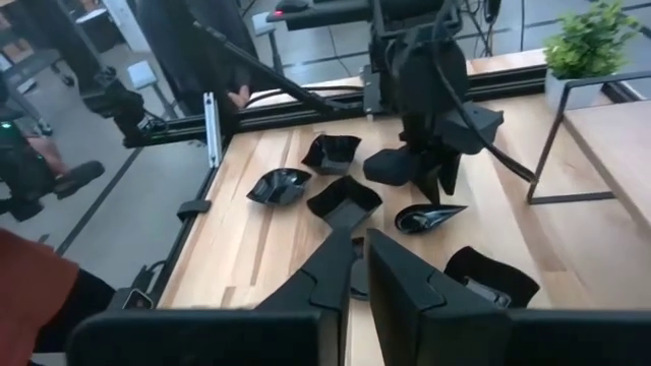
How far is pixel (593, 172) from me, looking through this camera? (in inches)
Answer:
18.4 inches
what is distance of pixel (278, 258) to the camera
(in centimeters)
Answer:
47.4 centimeters
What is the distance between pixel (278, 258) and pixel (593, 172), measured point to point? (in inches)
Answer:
18.5 inches
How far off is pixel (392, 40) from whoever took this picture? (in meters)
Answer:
0.332 meters
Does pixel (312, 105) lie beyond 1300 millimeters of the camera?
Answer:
no
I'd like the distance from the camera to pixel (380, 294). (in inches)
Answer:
3.4 inches
